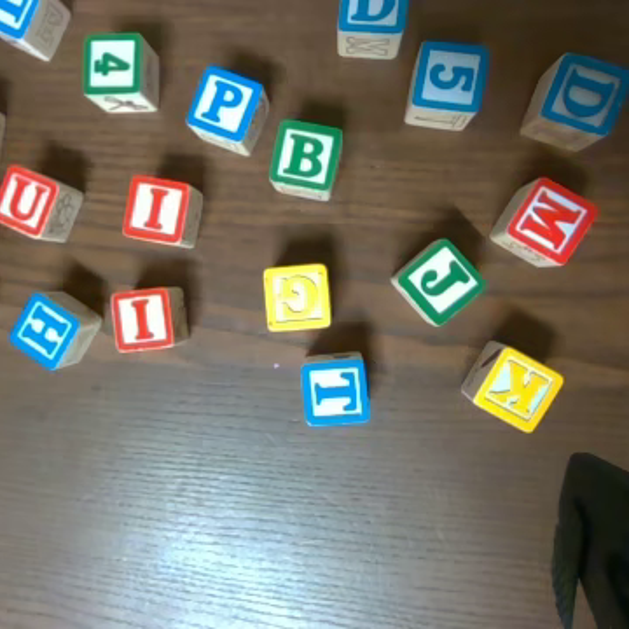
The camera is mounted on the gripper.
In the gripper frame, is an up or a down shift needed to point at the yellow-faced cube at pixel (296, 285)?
down
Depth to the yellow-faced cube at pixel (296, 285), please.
27.0cm
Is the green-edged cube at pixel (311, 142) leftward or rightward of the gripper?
right
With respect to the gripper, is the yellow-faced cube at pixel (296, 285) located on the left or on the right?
right
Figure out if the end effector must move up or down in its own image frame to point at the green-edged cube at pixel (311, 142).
up
